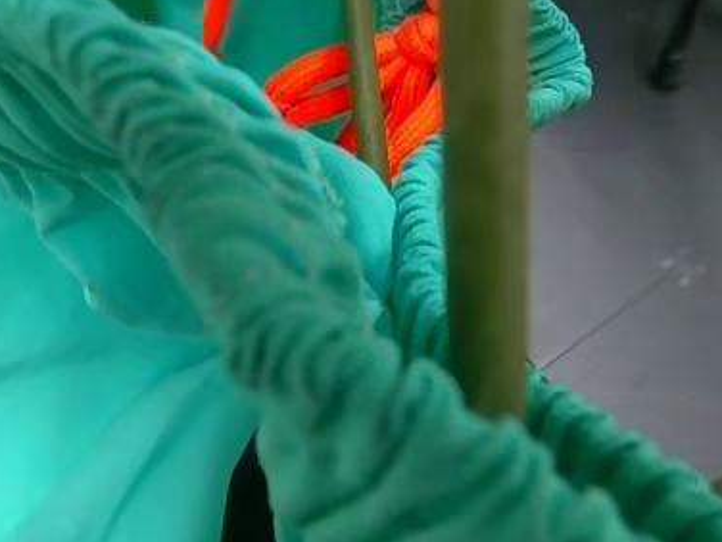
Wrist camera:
What is the distance between the camera and the spot at pixel [267, 435]? Measure in millimetres. Roughly is fine. Don't use digits.
seventy-seven millimetres

Estimate the distance from the camera to the spot at pixel [494, 214]. Measure in millimetres. Roughly is fine. Don't use digits.
eighty-two millimetres

100 millimetres: is the spot at pixel [425, 502] farther than that from the camera?
no

